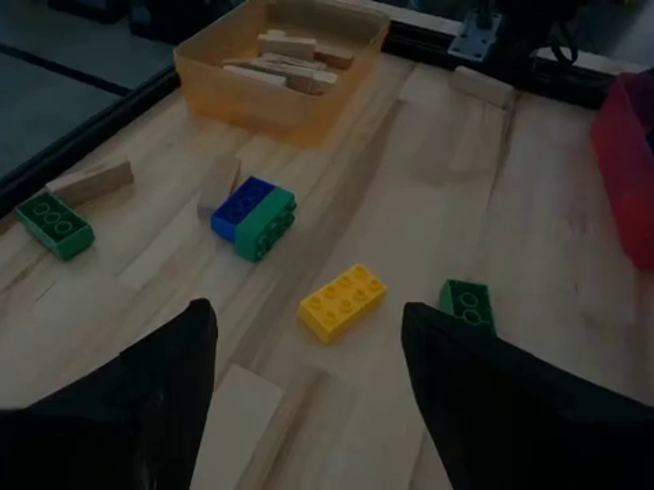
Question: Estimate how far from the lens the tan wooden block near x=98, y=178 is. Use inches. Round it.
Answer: roughly 16in

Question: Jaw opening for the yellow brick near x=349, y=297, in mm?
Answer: roughly 33mm

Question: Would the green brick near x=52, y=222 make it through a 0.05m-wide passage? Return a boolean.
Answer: true

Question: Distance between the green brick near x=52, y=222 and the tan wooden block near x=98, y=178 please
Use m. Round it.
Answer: roughly 0.06m

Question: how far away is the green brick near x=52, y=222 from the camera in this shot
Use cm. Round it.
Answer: roughly 36cm

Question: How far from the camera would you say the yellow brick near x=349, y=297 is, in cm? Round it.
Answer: roughly 33cm

